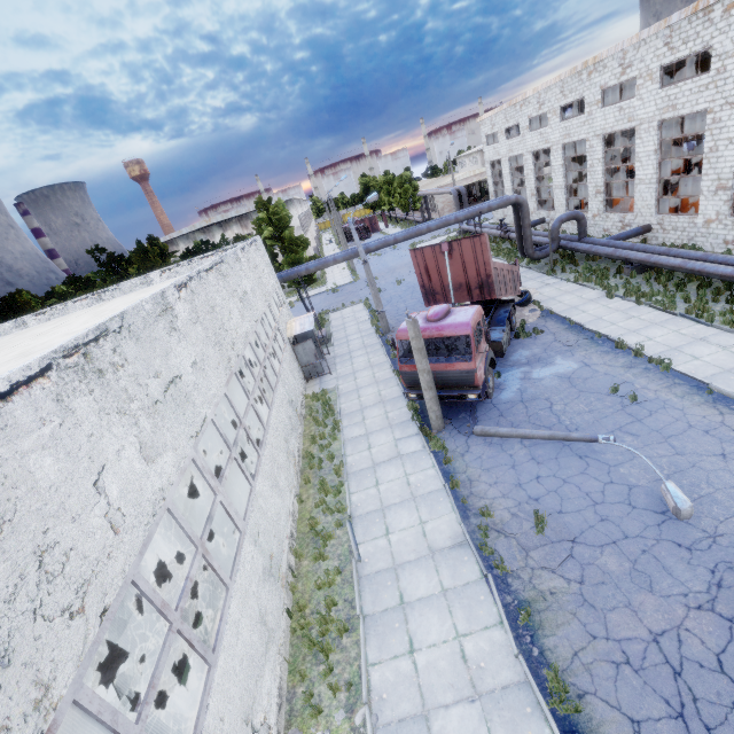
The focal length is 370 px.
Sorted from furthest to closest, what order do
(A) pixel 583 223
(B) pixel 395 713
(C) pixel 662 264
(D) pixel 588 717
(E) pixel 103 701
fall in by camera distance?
(A) pixel 583 223, (C) pixel 662 264, (B) pixel 395 713, (D) pixel 588 717, (E) pixel 103 701

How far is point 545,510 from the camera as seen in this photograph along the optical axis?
9.22 meters

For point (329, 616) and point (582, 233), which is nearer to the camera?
point (329, 616)

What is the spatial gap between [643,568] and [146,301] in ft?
38.4

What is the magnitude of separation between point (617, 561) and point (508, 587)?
2.41 metres

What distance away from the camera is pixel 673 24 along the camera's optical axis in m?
18.2

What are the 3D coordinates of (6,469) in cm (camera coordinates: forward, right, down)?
(378, -372, 106)

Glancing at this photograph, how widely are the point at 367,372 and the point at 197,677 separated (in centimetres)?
1490

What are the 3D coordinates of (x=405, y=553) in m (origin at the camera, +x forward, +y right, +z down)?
(9.71, 1.02, 4.93)

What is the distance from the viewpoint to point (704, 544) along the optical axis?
7.79m

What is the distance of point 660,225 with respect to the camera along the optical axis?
2262 centimetres

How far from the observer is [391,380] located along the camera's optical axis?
59.8 ft

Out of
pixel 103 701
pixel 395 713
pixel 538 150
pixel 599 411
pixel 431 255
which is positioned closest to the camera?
pixel 103 701

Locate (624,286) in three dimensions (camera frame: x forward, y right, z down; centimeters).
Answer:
(1916, 1344, -422)

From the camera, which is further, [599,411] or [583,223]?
[583,223]

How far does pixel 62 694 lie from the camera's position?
142 inches

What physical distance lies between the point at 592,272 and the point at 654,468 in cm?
1677

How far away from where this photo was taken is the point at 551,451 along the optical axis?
11242 millimetres

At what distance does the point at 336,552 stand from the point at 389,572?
176 cm

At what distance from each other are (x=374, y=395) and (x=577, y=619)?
37.4ft

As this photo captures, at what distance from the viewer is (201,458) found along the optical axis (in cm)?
756

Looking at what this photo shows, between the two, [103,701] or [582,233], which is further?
[582,233]

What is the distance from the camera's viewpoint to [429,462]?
12.4 m
